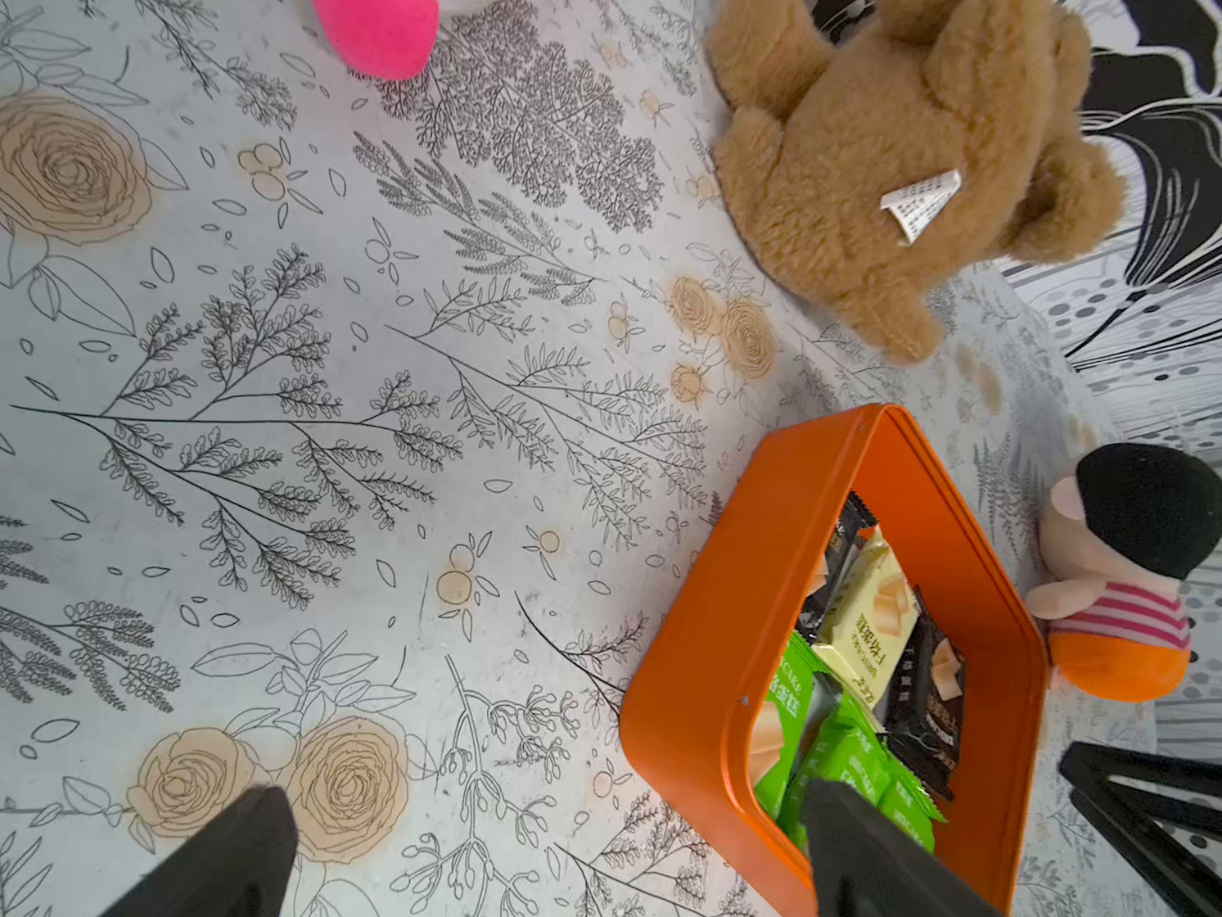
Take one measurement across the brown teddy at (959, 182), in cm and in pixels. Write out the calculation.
Real size ≈ 20.5 cm
Endpoints: (719, 182), (1125, 182)
Size in the image = 1125 - 719 = 406 px
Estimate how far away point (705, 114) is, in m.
0.304
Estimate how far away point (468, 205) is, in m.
0.219
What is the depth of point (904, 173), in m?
0.237
